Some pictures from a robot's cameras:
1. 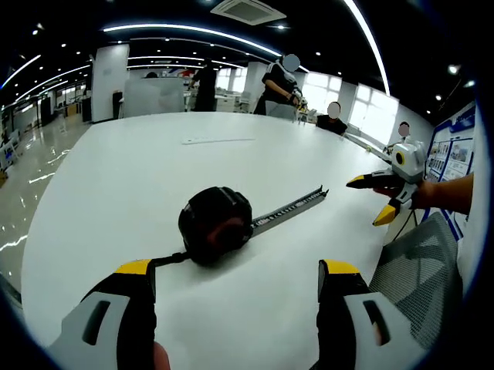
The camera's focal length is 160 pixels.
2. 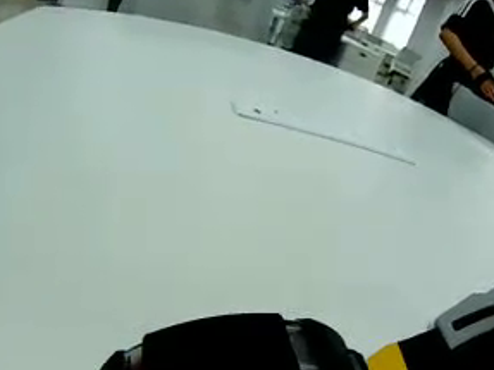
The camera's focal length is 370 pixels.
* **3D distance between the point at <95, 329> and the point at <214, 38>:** 816 millimetres
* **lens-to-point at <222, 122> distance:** 420 millimetres
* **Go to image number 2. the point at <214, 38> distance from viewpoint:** 851 millimetres
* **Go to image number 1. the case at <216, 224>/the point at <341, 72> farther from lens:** The point at <341, 72>
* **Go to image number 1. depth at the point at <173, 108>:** 994 millimetres
